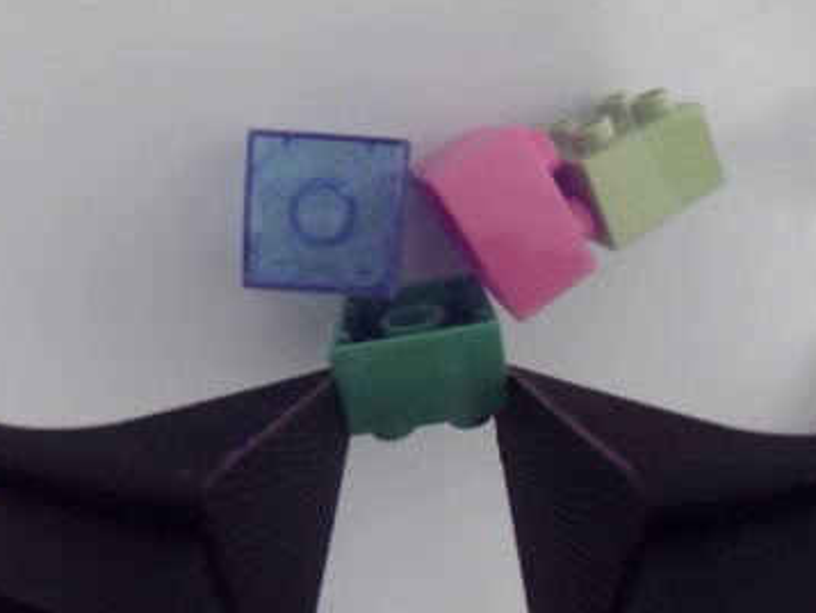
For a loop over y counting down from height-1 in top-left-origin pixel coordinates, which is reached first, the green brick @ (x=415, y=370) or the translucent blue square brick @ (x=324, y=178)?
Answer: the green brick
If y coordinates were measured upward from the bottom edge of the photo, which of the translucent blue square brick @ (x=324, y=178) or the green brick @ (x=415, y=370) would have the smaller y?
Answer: the green brick
